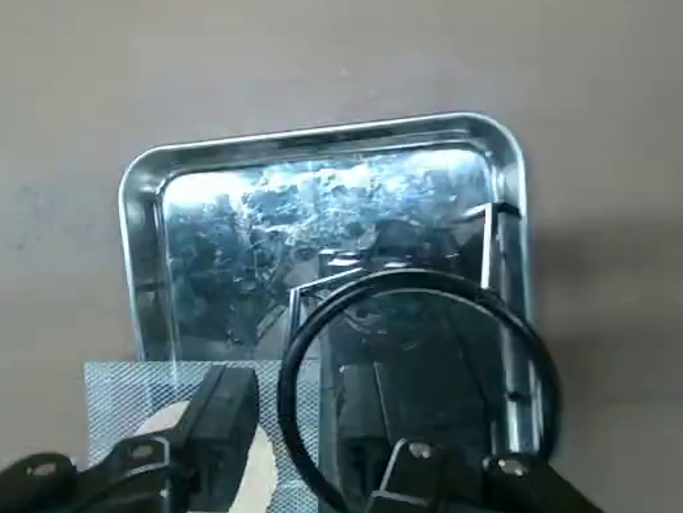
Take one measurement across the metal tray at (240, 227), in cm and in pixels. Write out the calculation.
True size: about 20.6 cm
Edges: (126, 263), (526, 216)
Size in pixels = sqrt((526 - 126)^2 + (263 - 216)^2) = 403 px
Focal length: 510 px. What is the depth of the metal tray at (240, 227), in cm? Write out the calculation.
Distance from the camera = focal length * true size / size in pixels = 510 * 20.6 / 403 = 26.1 cm
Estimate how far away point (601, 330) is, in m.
0.251
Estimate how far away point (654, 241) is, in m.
0.244
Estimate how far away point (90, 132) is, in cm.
28.8
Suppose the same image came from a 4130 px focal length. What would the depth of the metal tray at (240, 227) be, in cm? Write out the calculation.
Distance from the camera = focal length * true size / size in pixels = 4130 * 20.6 / 403 = 211.1 cm
